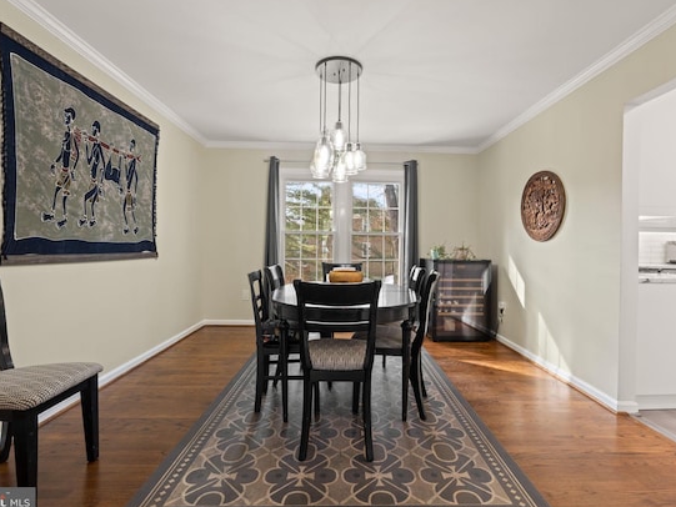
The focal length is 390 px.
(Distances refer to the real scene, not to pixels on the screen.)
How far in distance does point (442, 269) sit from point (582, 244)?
1779 millimetres

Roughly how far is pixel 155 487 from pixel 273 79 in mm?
2947

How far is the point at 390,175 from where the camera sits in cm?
548

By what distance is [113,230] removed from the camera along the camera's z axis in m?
3.25

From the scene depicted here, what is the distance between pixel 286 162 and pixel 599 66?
3682 mm

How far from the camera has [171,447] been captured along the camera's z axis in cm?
223

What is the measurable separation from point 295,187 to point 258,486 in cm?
418

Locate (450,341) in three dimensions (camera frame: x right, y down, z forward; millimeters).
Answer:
(1355, 1056, 4664)

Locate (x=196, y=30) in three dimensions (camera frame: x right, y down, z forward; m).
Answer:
(-0.92, -1.46, 2.57)

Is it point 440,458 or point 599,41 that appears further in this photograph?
point 599,41

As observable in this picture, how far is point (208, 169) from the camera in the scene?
212 inches

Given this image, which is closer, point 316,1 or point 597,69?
point 316,1

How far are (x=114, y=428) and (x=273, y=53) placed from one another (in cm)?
272

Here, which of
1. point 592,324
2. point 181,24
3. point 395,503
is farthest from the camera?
point 592,324

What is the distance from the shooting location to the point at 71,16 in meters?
2.49

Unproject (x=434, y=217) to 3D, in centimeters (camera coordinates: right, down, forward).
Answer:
(137, -51, 548)

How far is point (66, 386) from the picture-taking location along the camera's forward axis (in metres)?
1.82

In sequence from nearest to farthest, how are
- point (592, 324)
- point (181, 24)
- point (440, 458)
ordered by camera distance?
point (440, 458), point (181, 24), point (592, 324)

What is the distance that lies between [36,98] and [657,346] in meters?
4.45

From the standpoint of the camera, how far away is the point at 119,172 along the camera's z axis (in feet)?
10.9

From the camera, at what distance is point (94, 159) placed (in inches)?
117

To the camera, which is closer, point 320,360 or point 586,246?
point 320,360

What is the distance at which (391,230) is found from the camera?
560 cm
